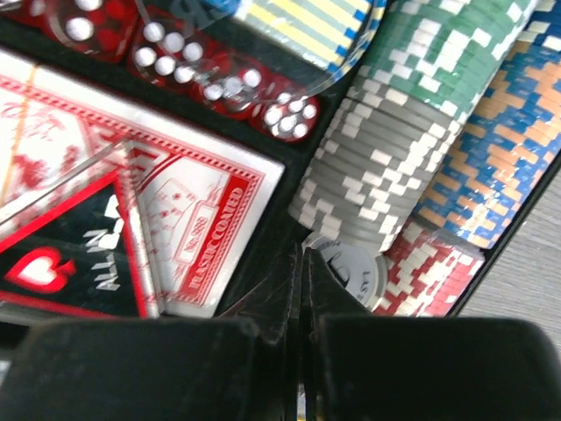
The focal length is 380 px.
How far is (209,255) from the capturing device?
0.430 ft

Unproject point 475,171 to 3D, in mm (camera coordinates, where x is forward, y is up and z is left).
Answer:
(125, 13, -67)

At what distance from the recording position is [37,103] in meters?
0.101

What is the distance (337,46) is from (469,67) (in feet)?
0.122

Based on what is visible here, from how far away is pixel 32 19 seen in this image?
0.308ft

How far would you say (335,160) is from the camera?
0.116 m

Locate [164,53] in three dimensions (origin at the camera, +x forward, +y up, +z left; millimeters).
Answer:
(100, 40, 30)

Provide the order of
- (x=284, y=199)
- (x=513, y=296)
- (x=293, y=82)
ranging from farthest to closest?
(x=513, y=296)
(x=284, y=199)
(x=293, y=82)

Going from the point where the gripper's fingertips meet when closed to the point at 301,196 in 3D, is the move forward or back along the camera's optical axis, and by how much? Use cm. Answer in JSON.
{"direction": "back", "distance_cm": 2.4}

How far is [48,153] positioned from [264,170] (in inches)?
2.34

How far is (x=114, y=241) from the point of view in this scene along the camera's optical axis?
114mm

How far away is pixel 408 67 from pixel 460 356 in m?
0.091

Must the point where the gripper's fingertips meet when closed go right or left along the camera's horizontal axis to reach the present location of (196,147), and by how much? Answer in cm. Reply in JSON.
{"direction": "left", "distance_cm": 3.3}

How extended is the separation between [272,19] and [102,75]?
49 millimetres

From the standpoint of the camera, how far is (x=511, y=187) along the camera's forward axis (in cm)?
12.4

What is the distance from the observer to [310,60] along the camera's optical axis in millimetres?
105

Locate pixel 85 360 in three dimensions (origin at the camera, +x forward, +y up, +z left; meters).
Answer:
(0.033, -0.013, 0.016)

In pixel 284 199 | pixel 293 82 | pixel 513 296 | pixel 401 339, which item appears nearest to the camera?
pixel 401 339

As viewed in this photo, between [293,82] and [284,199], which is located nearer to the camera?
[293,82]

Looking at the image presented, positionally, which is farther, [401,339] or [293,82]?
[293,82]

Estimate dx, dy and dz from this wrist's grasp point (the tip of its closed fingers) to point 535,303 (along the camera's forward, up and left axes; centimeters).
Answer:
(8.9, -4.5, -16.1)

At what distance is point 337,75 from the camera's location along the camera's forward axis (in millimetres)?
108

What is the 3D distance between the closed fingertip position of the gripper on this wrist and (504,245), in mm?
87

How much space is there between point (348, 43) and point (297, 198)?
5.0cm

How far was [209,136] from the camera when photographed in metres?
0.115

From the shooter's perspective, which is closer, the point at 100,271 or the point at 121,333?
the point at 121,333
